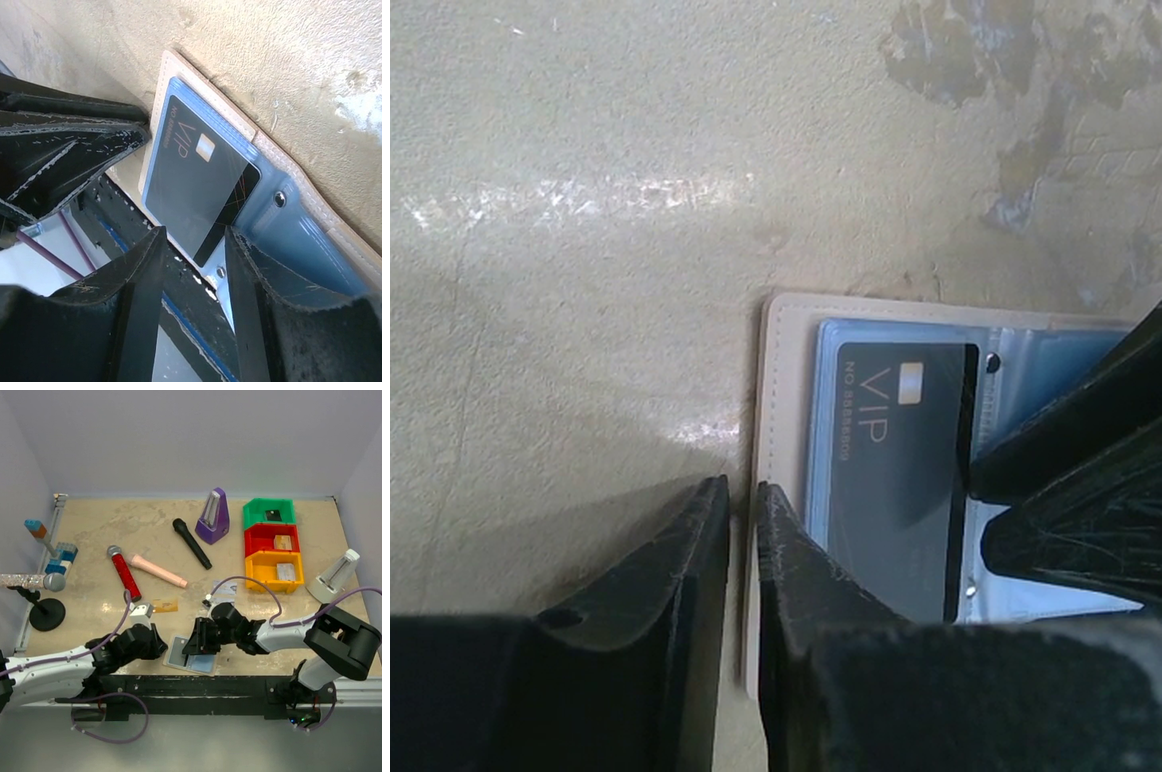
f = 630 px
Q1. Hey, is the dark card marked VIP seen at x=894, y=450 within 80 mm of your fingertips right now? Write 1 for yes and 0 for no.
A1. 1

